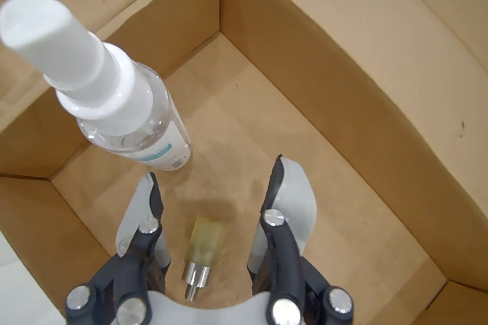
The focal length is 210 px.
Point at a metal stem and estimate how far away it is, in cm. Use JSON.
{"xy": [203, 250], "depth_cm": 15.5}
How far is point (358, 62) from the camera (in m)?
0.113
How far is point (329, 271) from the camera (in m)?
0.164
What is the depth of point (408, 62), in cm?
12.9
